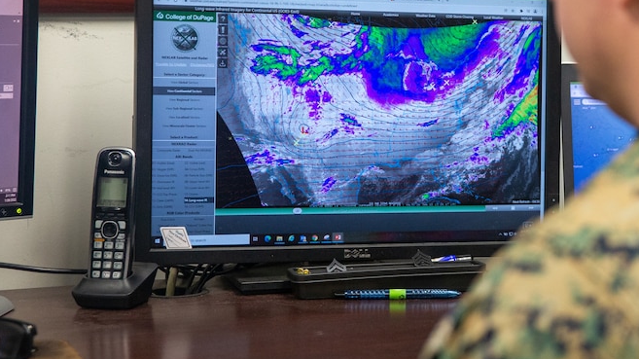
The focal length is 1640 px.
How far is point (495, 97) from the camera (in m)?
1.998
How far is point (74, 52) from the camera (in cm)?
200.3
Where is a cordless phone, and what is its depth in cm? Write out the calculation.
Location: (113, 237)
Edges: (113, 147), (113, 307)
Size in the image = 307 - 147 = 160 px
Physical size ~ 18.4 cm
Depth = focal length * physical size / size in the image = 1640 * 18.4 / 160 = 188.6 cm
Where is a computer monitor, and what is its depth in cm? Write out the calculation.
Location: (340, 116)
Edges: (137, 123), (559, 109)
Size in the image = sqrt((559 - 137)**2 + (123 - 109)**2) = 422 px
Physical size ~ 50.1 cm
Depth = focal length * physical size / size in the image = 1640 * 50.1 / 422 = 194.7 cm
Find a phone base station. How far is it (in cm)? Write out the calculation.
Location: (117, 290)
Edges: (74, 299), (156, 276)
Size in the image = sqrt((156 - 74)**2 + (299 - 276)**2) = 85 px
Physical size ~ 9.6 cm
Depth = focal length * physical size / size in the image = 1640 * 9.6 / 85 = 185.2 cm
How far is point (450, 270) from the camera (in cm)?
195.5
